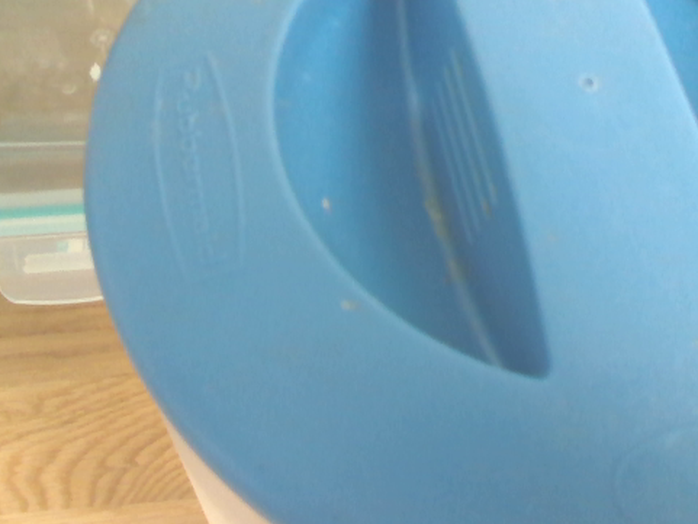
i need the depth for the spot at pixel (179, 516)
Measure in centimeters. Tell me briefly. The depth is 32.9 centimeters.
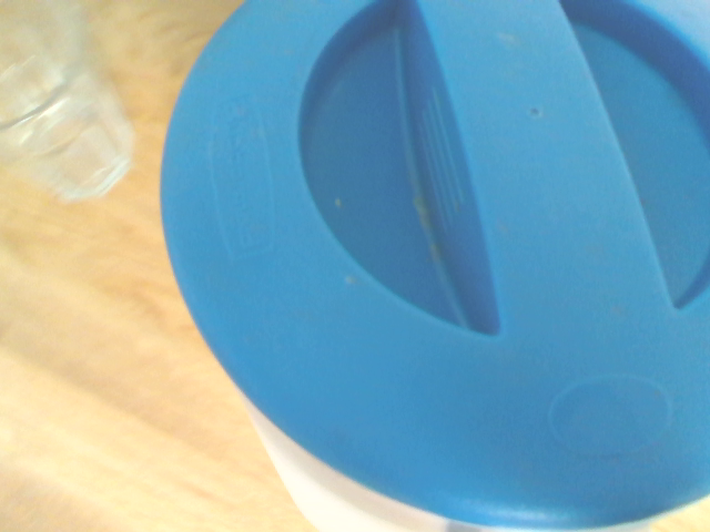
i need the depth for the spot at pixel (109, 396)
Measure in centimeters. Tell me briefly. The depth is 39.2 centimeters.
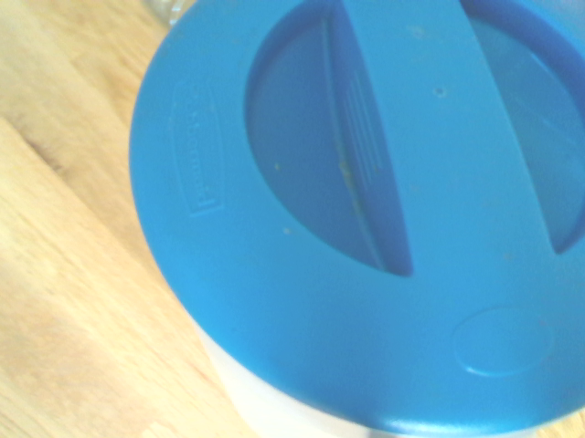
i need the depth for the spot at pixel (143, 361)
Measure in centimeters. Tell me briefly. The depth is 35.3 centimeters.
